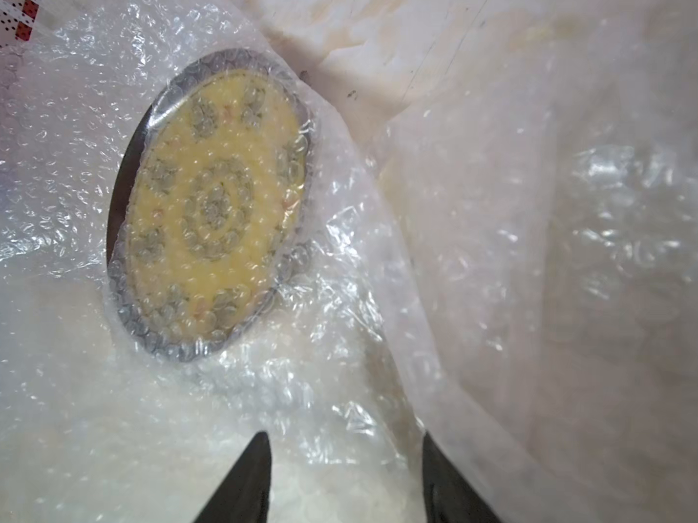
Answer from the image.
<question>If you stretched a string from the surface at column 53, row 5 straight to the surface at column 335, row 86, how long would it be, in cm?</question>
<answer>44.9 centimetres</answer>
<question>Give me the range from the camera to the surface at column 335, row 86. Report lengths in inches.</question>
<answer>6.3 inches</answer>
